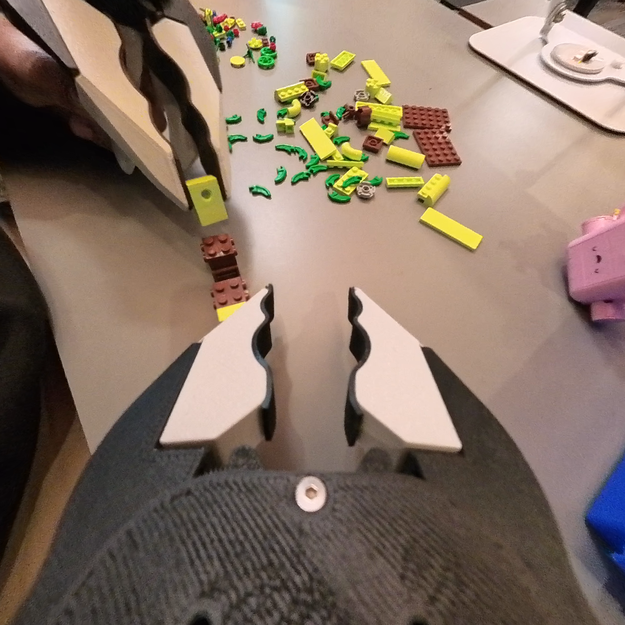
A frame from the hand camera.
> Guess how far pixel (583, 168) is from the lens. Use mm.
254
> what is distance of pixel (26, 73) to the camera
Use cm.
14
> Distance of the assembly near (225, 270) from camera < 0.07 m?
nope
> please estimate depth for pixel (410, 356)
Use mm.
87
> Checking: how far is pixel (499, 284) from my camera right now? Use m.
0.19
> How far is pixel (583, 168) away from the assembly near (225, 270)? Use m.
0.35
